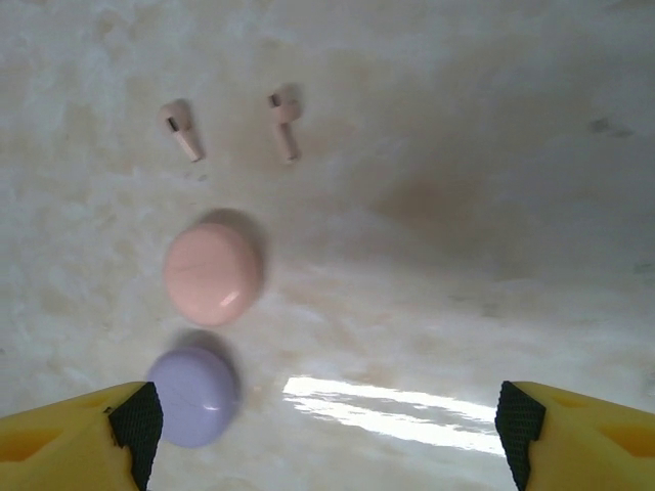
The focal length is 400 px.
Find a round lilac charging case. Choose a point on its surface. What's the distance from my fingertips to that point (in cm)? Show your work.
Where the fingertips would meet: at (330, 401), depth ≈ 9.3 cm
Round lilac charging case: at (194, 381), depth ≈ 19.3 cm
Ahead = object depth - fingertip depth = 19.3 - 9.3 = 10.0 cm
Right of the fingertips ≈ -6.5 cm
Down from the fingertips ≈ 2.8 cm
Total distance = √(ahead² + right² + down²) = √(10.0² + (-6.5)² + 2.8²) = 12.3 cm
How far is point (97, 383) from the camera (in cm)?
23.5
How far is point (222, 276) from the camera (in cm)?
18.3
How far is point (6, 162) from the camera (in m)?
0.255
